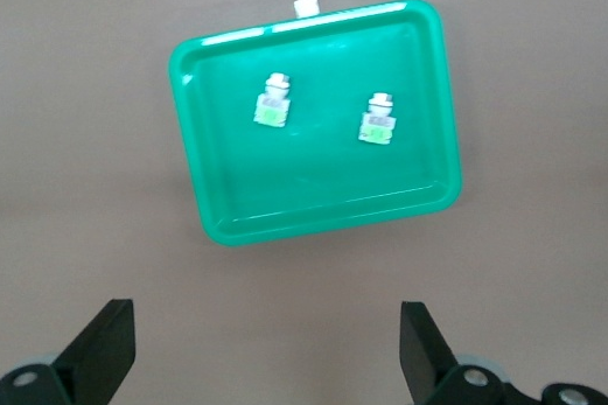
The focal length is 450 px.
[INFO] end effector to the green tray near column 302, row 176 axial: 42.8 cm
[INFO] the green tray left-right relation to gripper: right
